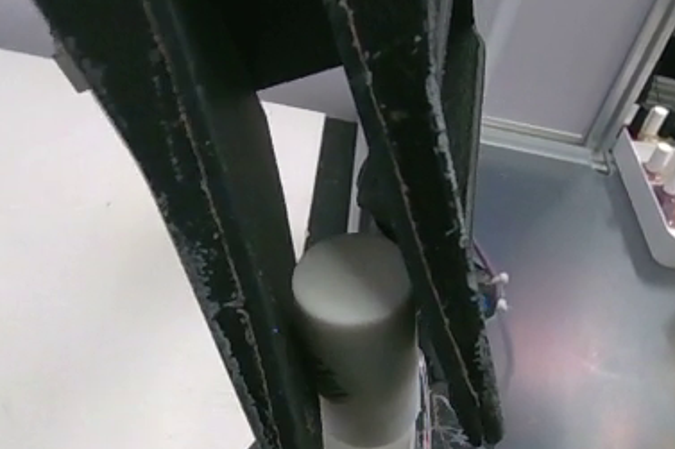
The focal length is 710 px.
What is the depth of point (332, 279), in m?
0.091
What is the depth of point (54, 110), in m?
0.711
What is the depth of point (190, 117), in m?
0.075
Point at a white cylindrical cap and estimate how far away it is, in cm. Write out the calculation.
Location: (350, 281)
Edges: (309, 350), (415, 329)
Apparent size = √((415 - 309)² + (350 - 329)²) = 108 px
Actual size ≈ 1.4 cm
Depth = focal length × actual size / apparent size = 710 × 1.4 / 108 = 9.2 cm
